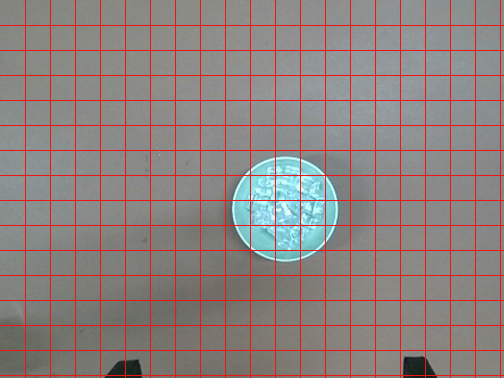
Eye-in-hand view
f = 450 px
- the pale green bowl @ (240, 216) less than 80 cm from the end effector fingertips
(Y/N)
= Y
